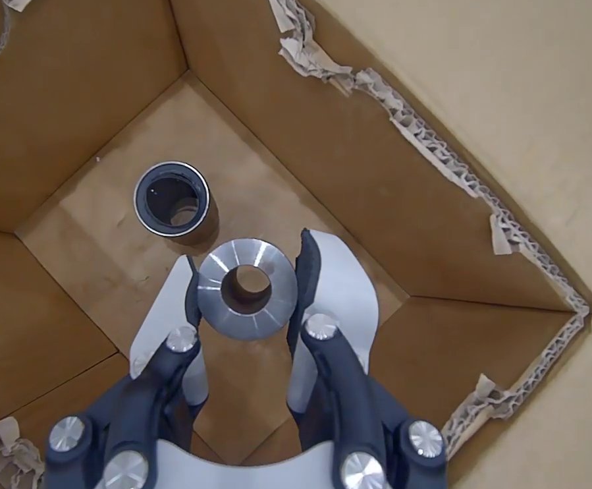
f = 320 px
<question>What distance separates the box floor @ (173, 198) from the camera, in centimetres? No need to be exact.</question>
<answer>around 23 centimetres</answer>
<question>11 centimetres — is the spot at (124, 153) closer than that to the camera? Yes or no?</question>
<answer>no</answer>
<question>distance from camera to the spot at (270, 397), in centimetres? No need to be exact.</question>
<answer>around 26 centimetres</answer>
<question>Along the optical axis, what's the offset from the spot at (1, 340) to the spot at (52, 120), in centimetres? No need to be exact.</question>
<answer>around 5 centimetres</answer>
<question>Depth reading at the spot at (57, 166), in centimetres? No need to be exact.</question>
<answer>around 23 centimetres</answer>
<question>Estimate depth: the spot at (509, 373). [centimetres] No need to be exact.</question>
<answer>around 14 centimetres</answer>
